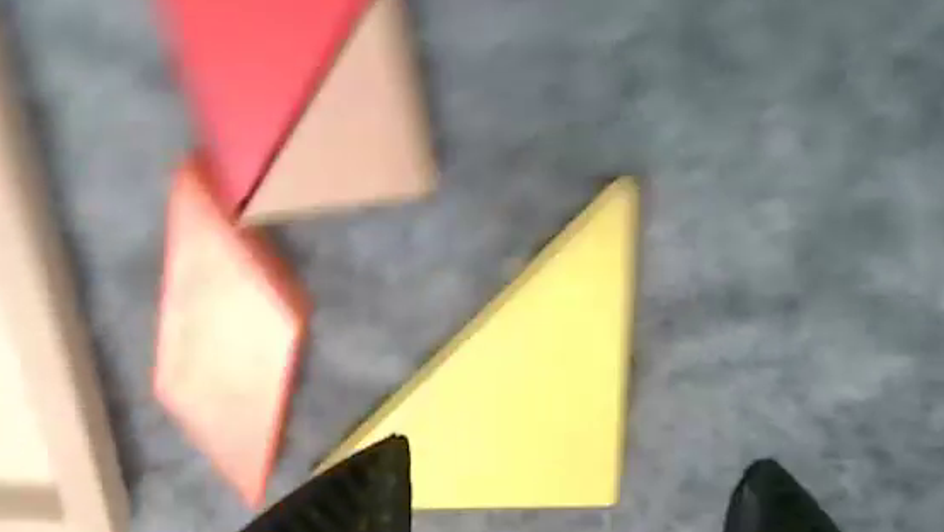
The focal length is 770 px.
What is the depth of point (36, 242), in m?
0.141
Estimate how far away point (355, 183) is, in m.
0.131
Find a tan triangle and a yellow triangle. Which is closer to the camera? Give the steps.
Tan triangle: pixel (356, 150), depth ≈ 12.8 cm
Yellow triangle: pixel (512, 416), depth ≈ 15.8 cm
Depths: 12.8 < 15.8
Closer: tan triangle
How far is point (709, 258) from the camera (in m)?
0.145
